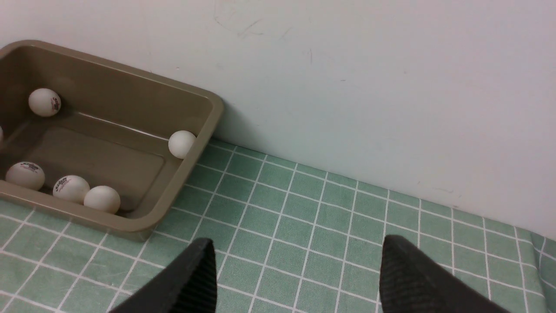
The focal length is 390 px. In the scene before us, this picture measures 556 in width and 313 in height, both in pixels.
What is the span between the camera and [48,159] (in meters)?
0.534

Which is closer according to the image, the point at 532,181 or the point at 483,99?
the point at 483,99

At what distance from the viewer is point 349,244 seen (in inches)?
20.98

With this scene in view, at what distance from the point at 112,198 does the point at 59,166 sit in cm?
11.6

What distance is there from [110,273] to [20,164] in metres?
0.172

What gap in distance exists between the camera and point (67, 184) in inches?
18.45

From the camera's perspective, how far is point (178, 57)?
51.5 cm

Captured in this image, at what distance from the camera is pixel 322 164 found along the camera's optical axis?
604 mm

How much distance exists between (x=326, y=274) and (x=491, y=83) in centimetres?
29.7

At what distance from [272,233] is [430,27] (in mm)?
310

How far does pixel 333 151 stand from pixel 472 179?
7.81 inches

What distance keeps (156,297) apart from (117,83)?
528 mm

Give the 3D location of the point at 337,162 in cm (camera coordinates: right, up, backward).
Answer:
(7.7, 0.2, -59.3)

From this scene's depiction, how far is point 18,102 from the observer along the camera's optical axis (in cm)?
55.2

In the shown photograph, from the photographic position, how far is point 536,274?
555 mm

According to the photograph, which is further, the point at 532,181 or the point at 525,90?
the point at 532,181

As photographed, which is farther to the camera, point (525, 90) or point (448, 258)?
point (448, 258)

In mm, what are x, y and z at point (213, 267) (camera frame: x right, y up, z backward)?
(-21, -30, -112)

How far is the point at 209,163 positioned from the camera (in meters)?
0.580

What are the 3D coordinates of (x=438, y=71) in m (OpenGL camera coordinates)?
(0.173, 0.105, -0.449)

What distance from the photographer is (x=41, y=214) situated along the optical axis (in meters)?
0.484
